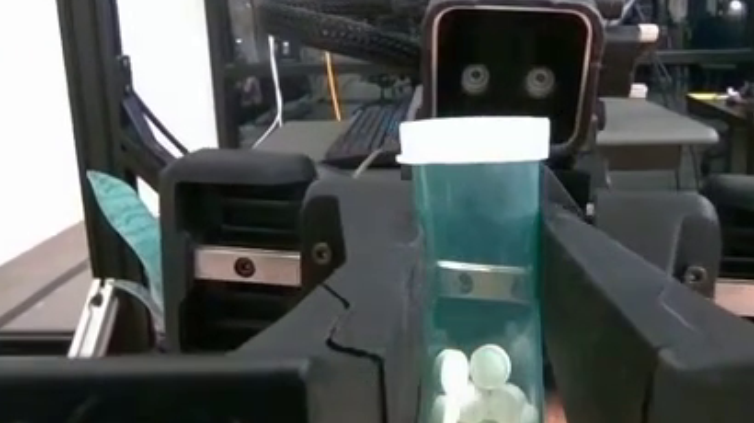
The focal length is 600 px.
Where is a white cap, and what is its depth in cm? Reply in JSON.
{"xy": [445, 138], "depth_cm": 9.8}
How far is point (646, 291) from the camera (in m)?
0.071
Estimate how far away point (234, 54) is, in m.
3.707
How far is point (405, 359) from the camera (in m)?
0.078
